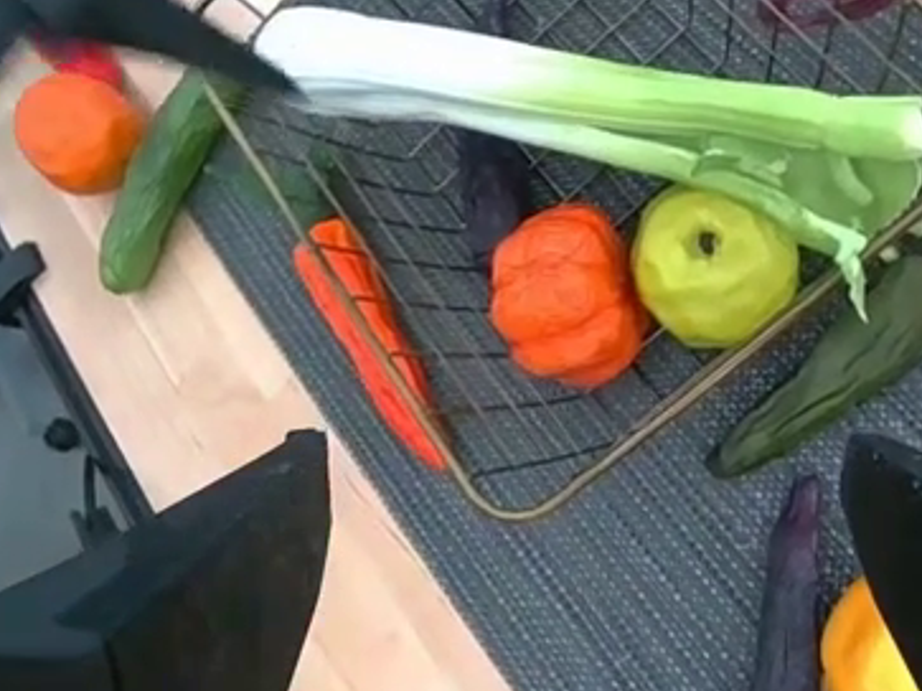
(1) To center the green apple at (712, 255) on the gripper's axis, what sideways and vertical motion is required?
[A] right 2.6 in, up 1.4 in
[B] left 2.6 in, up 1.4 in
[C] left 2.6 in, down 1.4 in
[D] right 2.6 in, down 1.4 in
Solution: [D]
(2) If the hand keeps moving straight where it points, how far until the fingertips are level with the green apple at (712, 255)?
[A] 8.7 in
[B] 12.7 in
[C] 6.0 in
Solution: [A]
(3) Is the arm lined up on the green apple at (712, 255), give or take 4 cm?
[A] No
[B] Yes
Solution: [A]
